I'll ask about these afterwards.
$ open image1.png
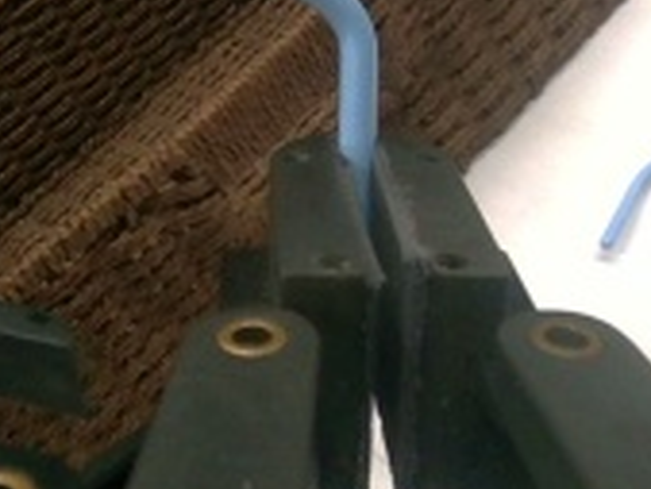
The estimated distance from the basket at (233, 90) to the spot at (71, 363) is 128 millimetres.
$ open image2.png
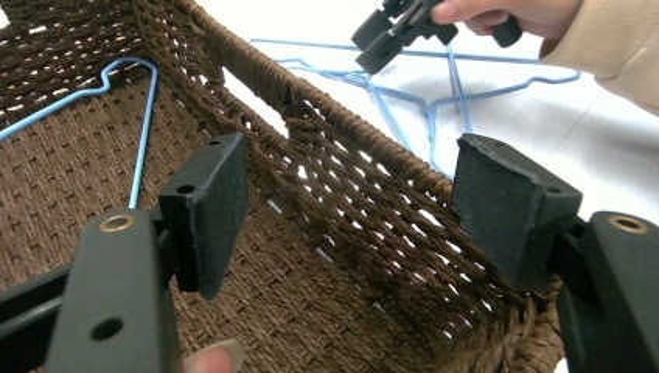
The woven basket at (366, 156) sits 158 millimetres from the camera.
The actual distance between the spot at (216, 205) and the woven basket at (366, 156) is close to 88 millimetres.
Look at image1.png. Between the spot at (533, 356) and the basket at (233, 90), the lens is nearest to the spot at (533, 356).
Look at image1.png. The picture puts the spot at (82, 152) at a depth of 523 millimetres.
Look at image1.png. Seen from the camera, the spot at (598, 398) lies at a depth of 65 millimetres.
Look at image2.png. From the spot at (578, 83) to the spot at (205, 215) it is 462 millimetres.
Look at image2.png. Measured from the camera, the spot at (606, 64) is 277 millimetres away.
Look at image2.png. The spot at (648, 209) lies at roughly 282 millimetres from the camera.
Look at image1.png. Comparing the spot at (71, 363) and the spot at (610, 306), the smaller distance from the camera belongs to the spot at (71, 363).
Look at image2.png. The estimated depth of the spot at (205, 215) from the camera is 78 millimetres.
